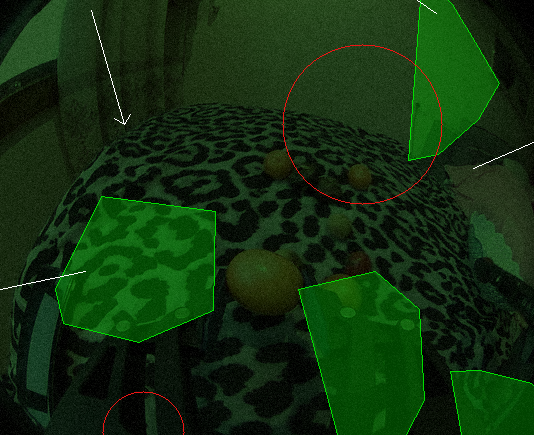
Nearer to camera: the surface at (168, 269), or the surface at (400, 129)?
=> surface at (168, 269)
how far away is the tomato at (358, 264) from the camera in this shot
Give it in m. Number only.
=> 0.172
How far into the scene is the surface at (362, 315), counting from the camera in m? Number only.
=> 0.070
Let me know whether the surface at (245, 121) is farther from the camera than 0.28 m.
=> Yes.
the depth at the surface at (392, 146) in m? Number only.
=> 0.486
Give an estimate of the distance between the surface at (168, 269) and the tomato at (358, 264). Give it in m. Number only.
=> 0.169
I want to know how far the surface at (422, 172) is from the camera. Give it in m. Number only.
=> 0.404
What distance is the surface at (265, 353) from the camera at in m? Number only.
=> 0.125
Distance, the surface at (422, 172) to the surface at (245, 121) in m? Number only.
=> 0.456
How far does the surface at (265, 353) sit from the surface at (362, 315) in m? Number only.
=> 0.088
